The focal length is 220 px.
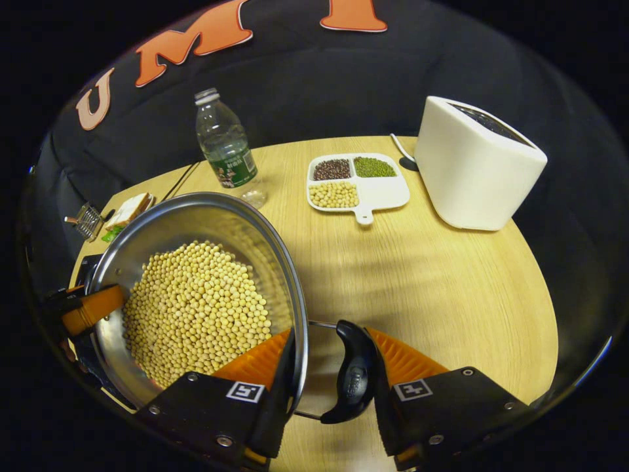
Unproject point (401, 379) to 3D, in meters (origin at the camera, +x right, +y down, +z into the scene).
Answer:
(0.037, 0.072, 0.067)

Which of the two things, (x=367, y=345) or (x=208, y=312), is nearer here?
(x=367, y=345)

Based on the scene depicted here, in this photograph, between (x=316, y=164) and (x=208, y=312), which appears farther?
(x=316, y=164)

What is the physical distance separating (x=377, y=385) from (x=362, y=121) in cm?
58.6

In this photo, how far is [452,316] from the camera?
175 millimetres

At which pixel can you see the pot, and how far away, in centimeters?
(200, 213), 19.9 centimeters

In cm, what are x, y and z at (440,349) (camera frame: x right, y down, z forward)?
(12.6, 13.1, 15.5)

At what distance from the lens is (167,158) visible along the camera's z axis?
0.513 meters

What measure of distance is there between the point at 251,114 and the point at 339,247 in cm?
45.0

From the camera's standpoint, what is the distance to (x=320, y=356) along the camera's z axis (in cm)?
17.6

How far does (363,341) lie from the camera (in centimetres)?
10.7

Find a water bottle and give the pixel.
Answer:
(225, 147)

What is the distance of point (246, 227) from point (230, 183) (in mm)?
134

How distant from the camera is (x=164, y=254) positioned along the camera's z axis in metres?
0.218

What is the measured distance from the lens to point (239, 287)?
202 millimetres

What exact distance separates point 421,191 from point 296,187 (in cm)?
21.2

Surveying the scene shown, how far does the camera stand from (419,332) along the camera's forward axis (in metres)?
0.175

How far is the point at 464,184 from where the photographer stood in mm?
187

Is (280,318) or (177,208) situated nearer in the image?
(280,318)

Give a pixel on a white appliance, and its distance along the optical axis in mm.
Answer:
(476, 164), 159 mm
